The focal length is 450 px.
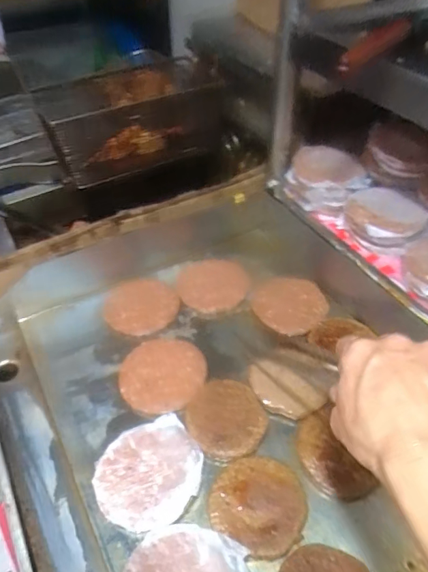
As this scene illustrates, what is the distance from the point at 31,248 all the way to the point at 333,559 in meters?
0.500

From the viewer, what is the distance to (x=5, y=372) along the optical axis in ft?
1.889

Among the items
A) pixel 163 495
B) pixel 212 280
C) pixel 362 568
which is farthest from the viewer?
pixel 212 280

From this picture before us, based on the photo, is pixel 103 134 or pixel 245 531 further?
pixel 103 134

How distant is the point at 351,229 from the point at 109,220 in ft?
1.122

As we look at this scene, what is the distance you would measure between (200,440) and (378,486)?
18.5 cm

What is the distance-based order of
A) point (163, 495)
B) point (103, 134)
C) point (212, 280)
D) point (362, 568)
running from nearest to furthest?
point (362, 568)
point (163, 495)
point (212, 280)
point (103, 134)

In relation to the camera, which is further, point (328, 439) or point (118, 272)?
point (118, 272)

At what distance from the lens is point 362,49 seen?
414mm

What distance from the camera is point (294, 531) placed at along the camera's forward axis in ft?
1.383

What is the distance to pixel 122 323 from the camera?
610 millimetres

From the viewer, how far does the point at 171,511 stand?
43.7 cm

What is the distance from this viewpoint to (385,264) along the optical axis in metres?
0.599

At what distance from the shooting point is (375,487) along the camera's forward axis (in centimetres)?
45.4

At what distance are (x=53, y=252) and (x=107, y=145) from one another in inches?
14.66

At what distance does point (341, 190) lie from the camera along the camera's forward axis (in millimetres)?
628

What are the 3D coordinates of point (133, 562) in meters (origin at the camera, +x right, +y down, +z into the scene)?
(-0.073, 0.249, 0.410)

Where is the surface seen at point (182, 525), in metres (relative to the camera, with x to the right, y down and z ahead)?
(-0.030, 0.227, 0.430)

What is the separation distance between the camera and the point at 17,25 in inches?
48.83

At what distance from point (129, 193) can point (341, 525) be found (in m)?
0.708

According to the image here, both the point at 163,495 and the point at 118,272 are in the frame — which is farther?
the point at 118,272

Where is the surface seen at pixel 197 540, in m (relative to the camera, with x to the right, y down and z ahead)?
(-0.015, 0.235, 0.420)

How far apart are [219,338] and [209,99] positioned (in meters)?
0.514
